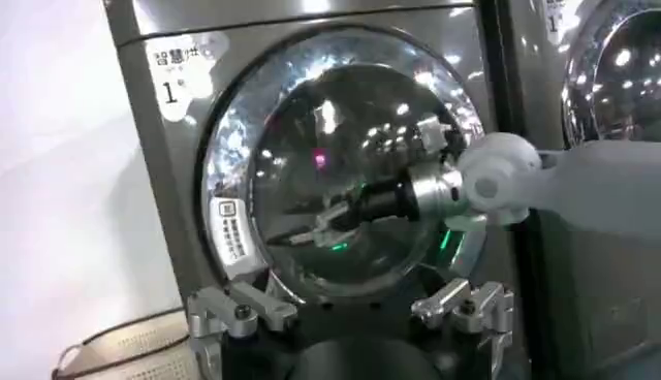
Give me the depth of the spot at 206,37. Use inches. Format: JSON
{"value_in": 20.7}

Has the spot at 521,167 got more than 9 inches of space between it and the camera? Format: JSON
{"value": true}

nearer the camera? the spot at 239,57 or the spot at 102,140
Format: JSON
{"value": "spot at 239,57"}

